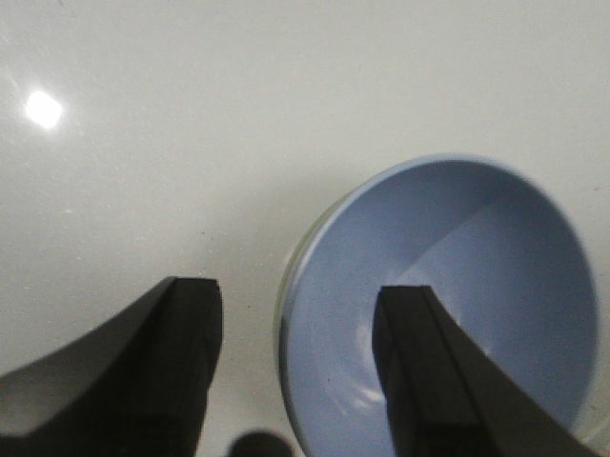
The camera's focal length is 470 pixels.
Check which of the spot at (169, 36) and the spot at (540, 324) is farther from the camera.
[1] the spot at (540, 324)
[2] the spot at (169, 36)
[2] the spot at (169, 36)
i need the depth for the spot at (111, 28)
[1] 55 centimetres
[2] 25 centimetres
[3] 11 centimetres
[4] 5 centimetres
[2] 25 centimetres
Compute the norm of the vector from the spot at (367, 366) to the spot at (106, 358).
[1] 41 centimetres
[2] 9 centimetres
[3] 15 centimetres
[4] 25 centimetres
[3] 15 centimetres
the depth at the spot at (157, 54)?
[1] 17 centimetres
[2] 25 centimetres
[2] 25 centimetres
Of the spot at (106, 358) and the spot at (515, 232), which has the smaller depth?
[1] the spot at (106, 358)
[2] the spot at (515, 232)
[1] the spot at (106, 358)
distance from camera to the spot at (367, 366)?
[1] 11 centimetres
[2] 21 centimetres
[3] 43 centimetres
[2] 21 centimetres
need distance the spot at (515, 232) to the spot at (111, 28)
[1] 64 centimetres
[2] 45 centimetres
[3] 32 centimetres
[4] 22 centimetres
[4] 22 centimetres
